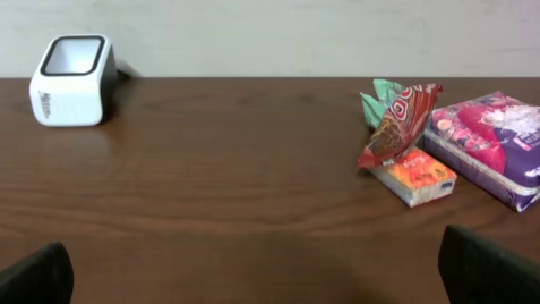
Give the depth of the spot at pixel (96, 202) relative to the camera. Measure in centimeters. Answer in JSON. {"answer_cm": 34.9}
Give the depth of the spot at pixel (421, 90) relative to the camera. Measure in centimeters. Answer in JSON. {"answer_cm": 42.1}
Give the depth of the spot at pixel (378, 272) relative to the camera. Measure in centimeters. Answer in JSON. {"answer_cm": 30.0}
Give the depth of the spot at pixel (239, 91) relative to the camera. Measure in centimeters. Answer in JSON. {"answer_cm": 56.2}
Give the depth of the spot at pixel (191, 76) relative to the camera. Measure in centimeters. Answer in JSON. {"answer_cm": 59.8}
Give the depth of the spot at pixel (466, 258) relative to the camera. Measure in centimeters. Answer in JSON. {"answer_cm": 8.5}
